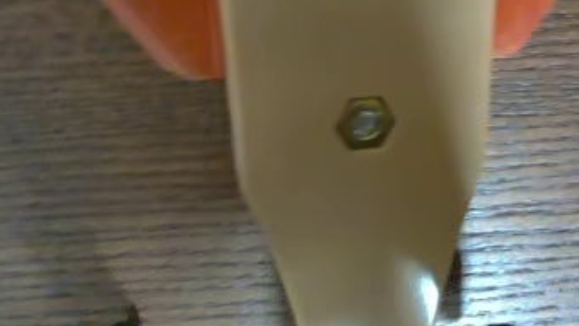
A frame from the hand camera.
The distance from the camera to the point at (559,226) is 10.0 centimetres.
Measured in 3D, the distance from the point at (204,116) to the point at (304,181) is 2.4 centimetres.
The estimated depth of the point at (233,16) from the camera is 6.4 centimetres.
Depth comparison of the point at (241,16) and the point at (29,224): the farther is the point at (29,224).
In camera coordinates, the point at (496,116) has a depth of 9.2 centimetres.
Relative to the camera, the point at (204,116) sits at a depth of 8.6 centimetres.
